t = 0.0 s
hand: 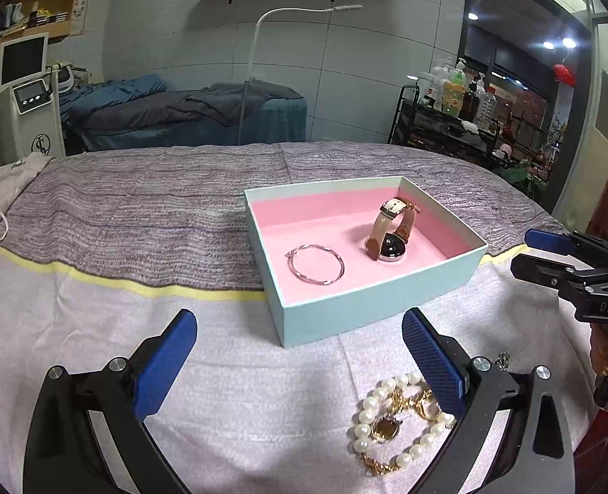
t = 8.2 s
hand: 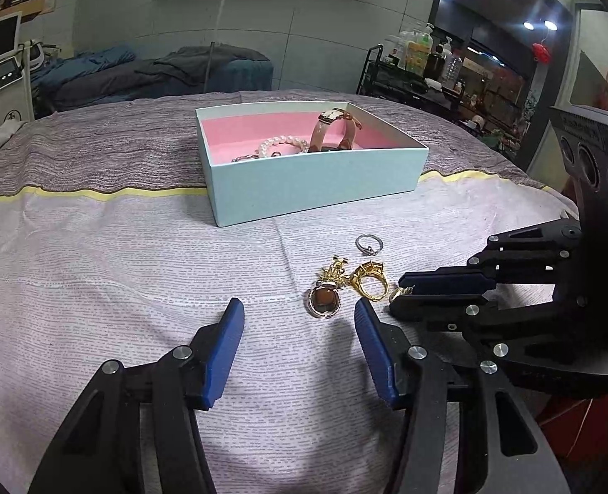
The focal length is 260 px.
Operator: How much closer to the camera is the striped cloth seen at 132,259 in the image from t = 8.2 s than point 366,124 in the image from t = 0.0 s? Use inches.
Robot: 47 inches
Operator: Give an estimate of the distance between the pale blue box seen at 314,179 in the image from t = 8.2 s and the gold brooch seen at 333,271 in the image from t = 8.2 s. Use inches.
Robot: 3 inches
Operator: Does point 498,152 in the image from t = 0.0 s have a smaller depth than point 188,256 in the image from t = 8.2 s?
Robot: no
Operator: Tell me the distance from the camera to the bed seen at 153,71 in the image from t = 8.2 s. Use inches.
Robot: 27 inches
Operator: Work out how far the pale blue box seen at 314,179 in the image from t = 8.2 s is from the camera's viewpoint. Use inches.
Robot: 7 inches
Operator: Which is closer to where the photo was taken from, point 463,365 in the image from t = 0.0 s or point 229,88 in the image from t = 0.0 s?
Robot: point 463,365 in the image from t = 0.0 s
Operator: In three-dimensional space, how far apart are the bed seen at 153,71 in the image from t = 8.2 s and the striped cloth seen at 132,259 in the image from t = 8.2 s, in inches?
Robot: 39 inches
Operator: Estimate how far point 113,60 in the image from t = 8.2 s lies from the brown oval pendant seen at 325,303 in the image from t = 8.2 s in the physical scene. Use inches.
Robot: 76 inches
